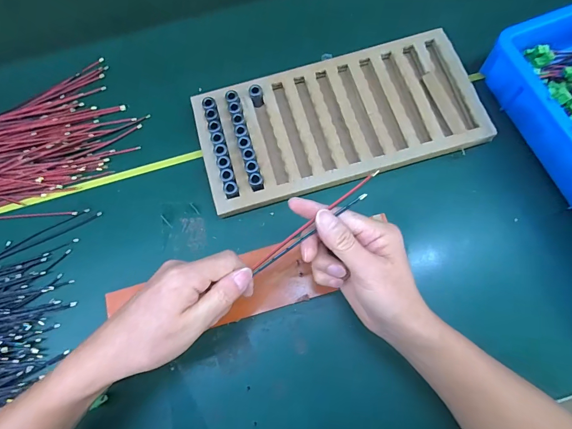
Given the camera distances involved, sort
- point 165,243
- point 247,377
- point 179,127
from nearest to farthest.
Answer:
point 247,377
point 165,243
point 179,127

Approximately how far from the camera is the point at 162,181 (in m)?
0.45

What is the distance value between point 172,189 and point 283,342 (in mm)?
240

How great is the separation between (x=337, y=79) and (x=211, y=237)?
27.2cm

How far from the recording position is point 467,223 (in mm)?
409

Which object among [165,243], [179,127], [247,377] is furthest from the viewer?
[179,127]

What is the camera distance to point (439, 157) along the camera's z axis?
428 mm

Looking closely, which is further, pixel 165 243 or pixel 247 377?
pixel 165 243

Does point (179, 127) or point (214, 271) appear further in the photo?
point (179, 127)

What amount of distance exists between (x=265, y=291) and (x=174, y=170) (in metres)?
0.20

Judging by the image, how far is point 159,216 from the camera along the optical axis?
0.43m

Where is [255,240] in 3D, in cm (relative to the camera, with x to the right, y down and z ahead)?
(-3.9, 3.3, 42.3)

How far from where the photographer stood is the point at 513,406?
0.928 feet

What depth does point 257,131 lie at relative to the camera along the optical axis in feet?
1.43

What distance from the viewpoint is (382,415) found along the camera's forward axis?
1.188 feet

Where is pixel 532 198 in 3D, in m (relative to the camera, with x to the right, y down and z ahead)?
(0.309, -0.020, 0.413)

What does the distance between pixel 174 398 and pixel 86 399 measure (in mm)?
123

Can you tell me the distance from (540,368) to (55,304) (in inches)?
21.81

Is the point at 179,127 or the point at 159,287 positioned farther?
the point at 179,127

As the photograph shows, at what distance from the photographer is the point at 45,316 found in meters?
0.41

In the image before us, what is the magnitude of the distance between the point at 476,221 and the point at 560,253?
4.01 inches

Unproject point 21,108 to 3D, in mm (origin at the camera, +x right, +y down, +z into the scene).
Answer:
(-377, -152, 477)

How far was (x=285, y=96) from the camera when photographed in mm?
450
